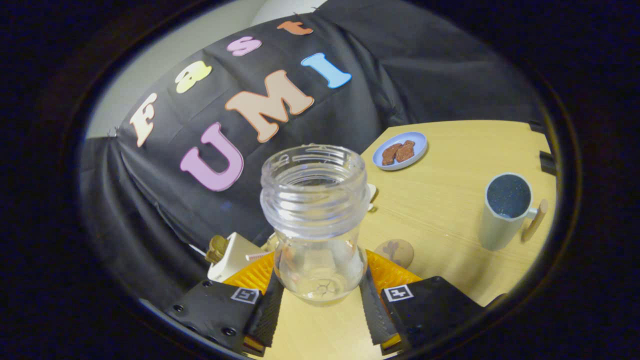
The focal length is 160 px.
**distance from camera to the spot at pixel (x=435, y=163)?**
The spot at pixel (x=435, y=163) sits about 36.9 centimetres away.

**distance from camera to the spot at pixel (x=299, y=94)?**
The spot at pixel (x=299, y=94) sits about 65.1 centimetres away.

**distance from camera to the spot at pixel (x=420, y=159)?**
The spot at pixel (x=420, y=159) sits about 42.5 centimetres away.

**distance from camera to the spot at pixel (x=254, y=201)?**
The spot at pixel (x=254, y=201) sits about 70.4 centimetres away.

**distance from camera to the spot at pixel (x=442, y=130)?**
The spot at pixel (x=442, y=130) sits about 45.3 centimetres away.

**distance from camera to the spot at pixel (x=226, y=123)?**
The spot at pixel (x=226, y=123) sits about 57.9 centimetres away.

